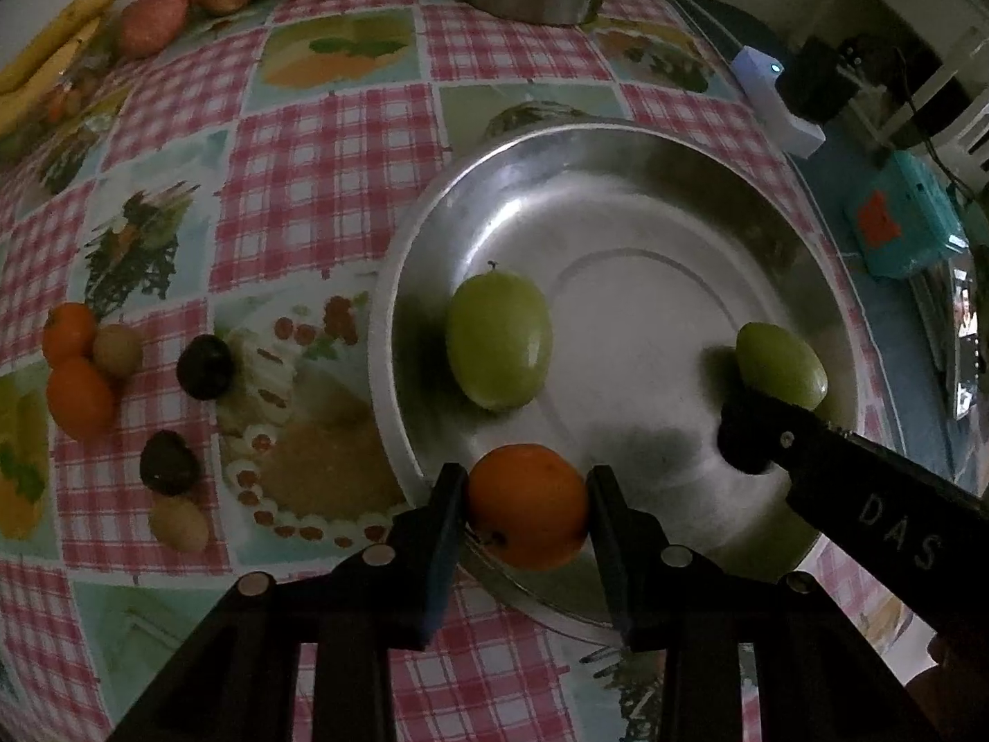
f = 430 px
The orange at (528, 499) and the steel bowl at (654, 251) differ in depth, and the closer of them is the orange.
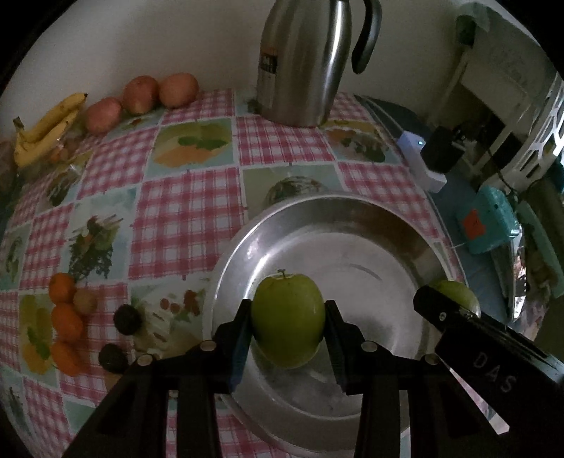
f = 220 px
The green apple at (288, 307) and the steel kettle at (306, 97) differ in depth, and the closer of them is the green apple.
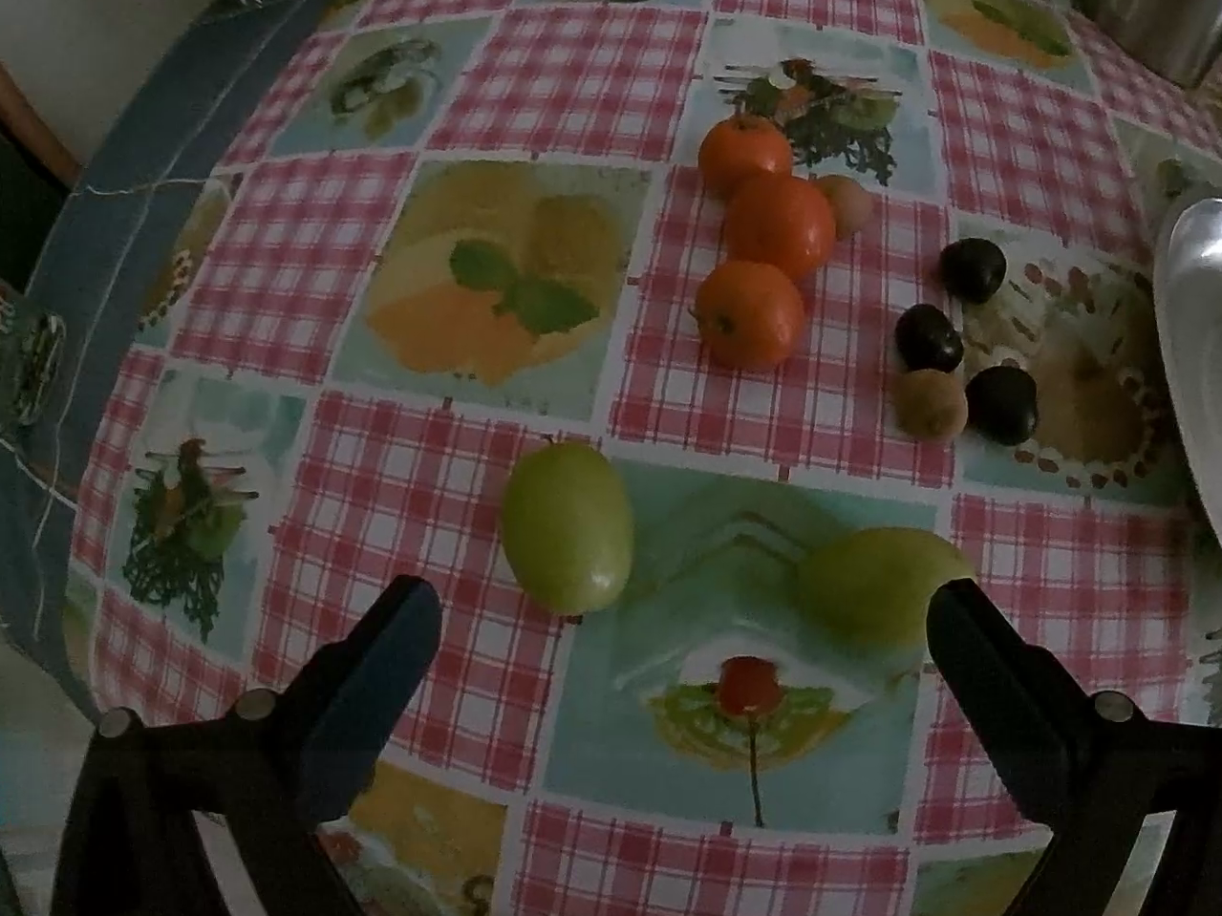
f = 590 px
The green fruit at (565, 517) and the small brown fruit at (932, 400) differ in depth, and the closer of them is the green fruit.
